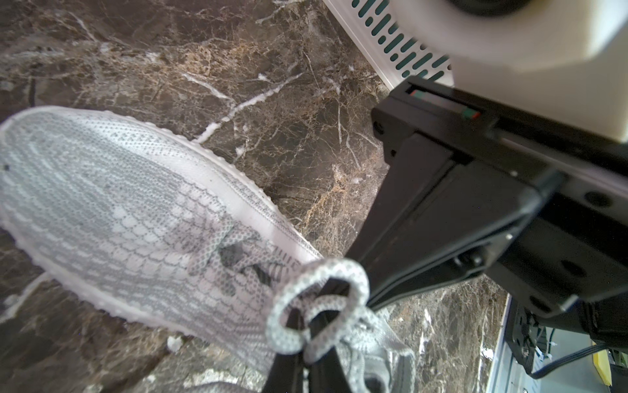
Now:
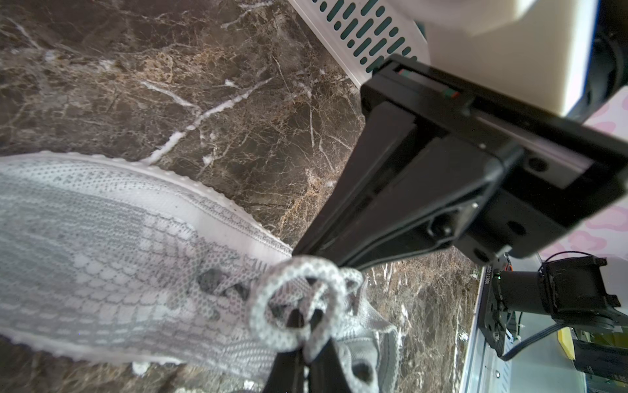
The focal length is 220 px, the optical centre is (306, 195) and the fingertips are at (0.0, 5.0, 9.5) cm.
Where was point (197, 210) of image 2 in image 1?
[228, 188]
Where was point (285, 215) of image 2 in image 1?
[312, 210]
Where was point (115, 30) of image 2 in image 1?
[161, 24]
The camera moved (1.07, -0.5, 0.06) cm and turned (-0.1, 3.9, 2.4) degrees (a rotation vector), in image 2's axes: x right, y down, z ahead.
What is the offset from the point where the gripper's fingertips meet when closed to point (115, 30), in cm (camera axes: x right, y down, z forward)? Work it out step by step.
In image 1: (161, 24)
Lens distortion: small
With the camera's turn undone = (161, 24) rotated by (0.1, -3.9, -2.4) degrees = (131, 22)
Shift in x = 131 - 115 = 16 px
Pixels from centre = 131 - 306 = -175 px
Depth = (focal length × move right - pixels from centre × move ahead) / shift = (220 × 1.07 - (-175) × 0.06) / 16 = (235.4 - (-10.5)) / 16 = 245.9 / 16 = 15.4 cm
Right of the camera ≈ -13.4 cm
Down from the camera ≈ -10.9 cm
From the fingertips = (right, down, depth) - fingertips = (-13.4, -10.9, 15.4) - (0.0, 5.0, 9.5) = (-13.4, -15.9, 5.9) cm
Between the fingers? no
